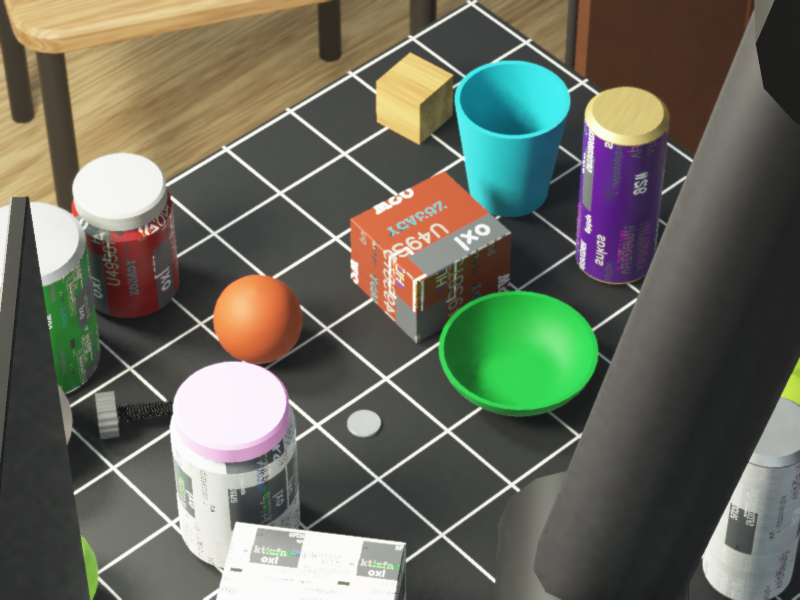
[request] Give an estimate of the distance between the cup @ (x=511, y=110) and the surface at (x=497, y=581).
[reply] Around 1.4ft.
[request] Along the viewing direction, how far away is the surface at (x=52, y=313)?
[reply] It's about 5.1ft away.
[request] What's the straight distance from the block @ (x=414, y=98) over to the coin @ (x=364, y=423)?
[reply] Roughly 0.9ft in a straight line.
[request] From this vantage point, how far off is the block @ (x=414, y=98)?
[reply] Estimated at 5.7ft.
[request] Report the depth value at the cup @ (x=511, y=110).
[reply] 5.7ft, roughly.
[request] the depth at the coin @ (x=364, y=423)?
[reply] It's 5.2ft away.
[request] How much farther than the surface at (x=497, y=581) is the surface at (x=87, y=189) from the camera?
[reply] Around 0.7ft deeper.
